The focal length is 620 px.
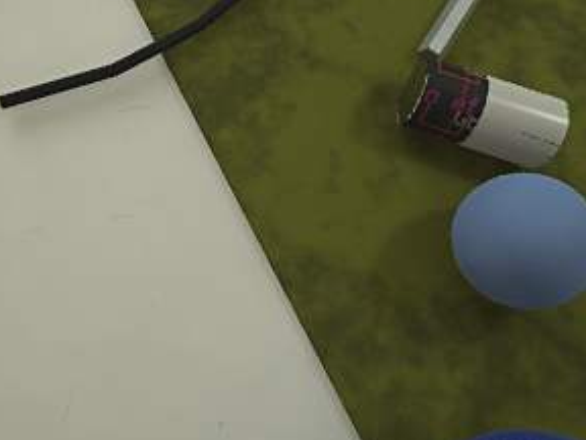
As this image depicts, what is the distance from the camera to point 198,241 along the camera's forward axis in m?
0.211

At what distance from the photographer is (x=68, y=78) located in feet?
0.678

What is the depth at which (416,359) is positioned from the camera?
0.709 feet

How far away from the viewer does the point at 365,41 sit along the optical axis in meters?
0.244

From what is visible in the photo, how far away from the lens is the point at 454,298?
0.225 meters

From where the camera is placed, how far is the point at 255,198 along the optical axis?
21.7cm

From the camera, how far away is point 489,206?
19.9cm

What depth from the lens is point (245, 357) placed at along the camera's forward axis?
0.674ft
